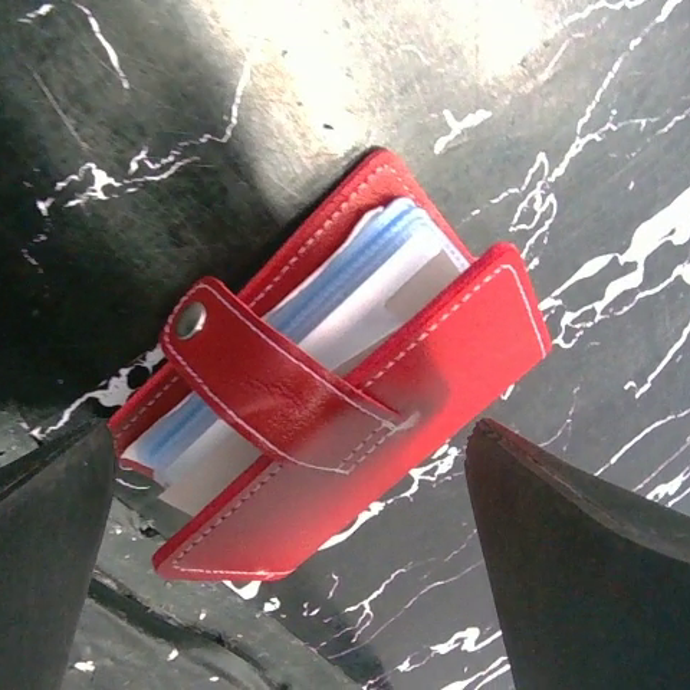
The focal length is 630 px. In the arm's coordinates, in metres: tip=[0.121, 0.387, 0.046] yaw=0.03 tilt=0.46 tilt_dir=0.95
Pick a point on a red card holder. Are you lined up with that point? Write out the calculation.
Red card holder: at (339, 431)
Where the gripper would land: (289, 431)
Gap right in the image ≈ 0.006 m
Gap up in the image ≈ 0.010 m
Image right, in the arm's axes = (cos(yaw), sin(yaw)) = (cos(0.03), sin(0.03)) = (1.000, 0.030)
Image up, in the arm's axes = (-sin(yaw), cos(yaw)) = (-0.030, 1.000)
Move = gap right × image right + gap up × image up = 0.006 × (1.000, 0.030) + 0.010 × (-0.030, 1.000) = (0.006, 0.010) m
Target = tip + move = (0.121, 0.387) + (0.006, 0.010) = (0.127, 0.397) m
Distance to move = √(0.006² + 0.010²) = 0.012 m
Lined up (within 0.02 m)? 0.012 < 0.02, so yes
